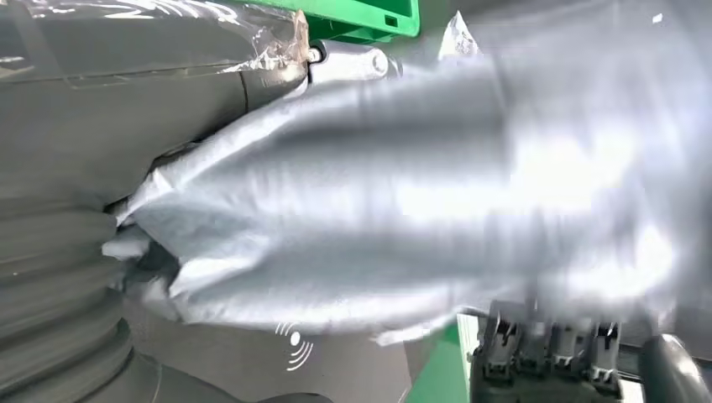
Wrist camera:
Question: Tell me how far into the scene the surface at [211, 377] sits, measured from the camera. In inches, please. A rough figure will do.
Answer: 9

